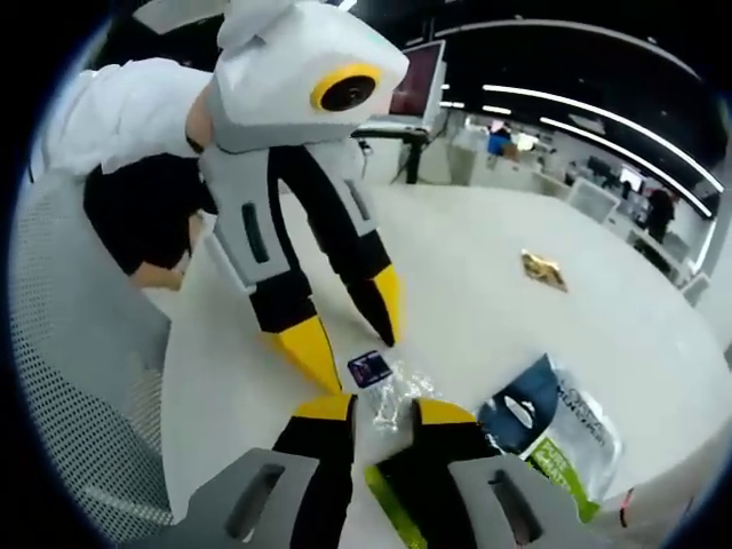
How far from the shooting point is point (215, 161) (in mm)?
74

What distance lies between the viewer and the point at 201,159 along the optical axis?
72 mm

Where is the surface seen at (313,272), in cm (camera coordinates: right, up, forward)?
(-6.0, 1.1, 21.3)

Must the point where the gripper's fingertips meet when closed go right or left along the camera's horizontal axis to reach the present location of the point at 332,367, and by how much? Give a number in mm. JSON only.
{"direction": "left", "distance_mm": 34}

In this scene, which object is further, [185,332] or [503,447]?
[185,332]

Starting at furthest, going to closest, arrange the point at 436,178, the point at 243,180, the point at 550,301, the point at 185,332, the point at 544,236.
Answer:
1. the point at 436,178
2. the point at 544,236
3. the point at 550,301
4. the point at 185,332
5. the point at 243,180

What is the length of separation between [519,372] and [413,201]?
330 millimetres

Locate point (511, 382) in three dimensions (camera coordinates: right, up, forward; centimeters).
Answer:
(8.4, -6.3, 13.1)

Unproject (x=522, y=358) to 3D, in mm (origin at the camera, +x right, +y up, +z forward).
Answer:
(105, -55, 152)

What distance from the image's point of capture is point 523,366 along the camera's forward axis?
147 mm

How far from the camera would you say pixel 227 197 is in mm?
80

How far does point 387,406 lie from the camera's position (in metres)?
0.122

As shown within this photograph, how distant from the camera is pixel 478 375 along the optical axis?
0.141m

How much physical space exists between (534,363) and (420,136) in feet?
1.858

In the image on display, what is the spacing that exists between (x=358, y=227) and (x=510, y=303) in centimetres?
15.9

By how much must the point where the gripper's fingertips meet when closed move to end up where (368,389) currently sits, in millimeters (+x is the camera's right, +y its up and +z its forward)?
(-18, -4, 2)

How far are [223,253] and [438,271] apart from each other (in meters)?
0.192

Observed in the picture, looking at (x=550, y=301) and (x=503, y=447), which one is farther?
(x=550, y=301)

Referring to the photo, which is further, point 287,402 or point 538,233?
point 538,233

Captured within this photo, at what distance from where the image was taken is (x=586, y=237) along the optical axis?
435mm

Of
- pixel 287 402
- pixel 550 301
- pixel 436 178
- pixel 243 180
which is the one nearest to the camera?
pixel 243 180

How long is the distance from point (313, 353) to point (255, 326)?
8.0 cm

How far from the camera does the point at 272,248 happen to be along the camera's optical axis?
0.304ft

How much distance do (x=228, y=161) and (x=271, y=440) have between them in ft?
0.441

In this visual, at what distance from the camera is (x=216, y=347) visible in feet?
0.445

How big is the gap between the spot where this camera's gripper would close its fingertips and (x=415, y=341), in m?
0.039

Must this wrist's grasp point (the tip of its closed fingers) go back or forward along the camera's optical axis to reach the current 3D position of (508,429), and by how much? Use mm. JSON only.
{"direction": "back", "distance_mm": 23}
